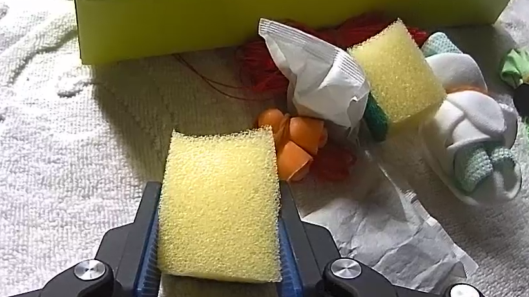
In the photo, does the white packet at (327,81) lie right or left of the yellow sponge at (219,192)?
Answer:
right
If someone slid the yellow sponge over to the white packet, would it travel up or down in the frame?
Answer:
up
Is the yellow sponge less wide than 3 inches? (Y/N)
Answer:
Y.
